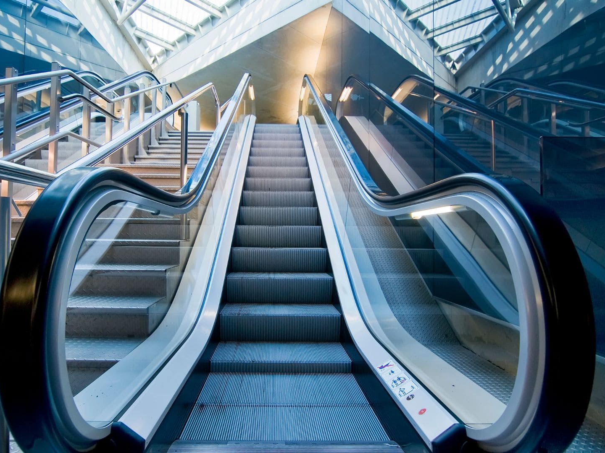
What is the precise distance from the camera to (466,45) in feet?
9.89

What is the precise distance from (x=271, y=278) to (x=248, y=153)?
9.20 feet

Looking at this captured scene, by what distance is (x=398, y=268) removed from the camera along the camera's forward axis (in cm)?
272

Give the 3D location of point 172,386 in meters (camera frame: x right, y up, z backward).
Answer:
(-0.54, -0.66, -1.62)

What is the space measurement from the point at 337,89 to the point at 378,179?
15.5 ft

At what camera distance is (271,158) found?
5.21m

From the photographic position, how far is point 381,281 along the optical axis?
2.64 metres

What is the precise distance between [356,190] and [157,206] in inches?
69.7

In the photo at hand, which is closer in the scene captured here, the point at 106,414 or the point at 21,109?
the point at 106,414

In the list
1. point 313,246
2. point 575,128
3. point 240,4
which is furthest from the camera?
point 240,4

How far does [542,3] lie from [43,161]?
14.9ft

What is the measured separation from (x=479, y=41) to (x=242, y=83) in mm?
4345

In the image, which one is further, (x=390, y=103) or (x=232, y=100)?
(x=232, y=100)

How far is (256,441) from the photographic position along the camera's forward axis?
1.54 meters

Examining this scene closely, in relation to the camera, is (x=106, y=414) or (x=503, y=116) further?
(x=503, y=116)

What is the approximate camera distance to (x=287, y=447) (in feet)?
4.95

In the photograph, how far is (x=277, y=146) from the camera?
604 cm

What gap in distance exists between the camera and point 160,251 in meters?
2.02

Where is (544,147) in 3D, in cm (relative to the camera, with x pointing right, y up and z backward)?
(113, 37, -198)

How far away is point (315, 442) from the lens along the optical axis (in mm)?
1545

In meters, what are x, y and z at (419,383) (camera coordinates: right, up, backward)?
(0.47, -0.64, -1.67)

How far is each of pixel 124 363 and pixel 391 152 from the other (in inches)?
133

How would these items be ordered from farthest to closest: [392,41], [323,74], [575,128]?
[323,74] → [392,41] → [575,128]
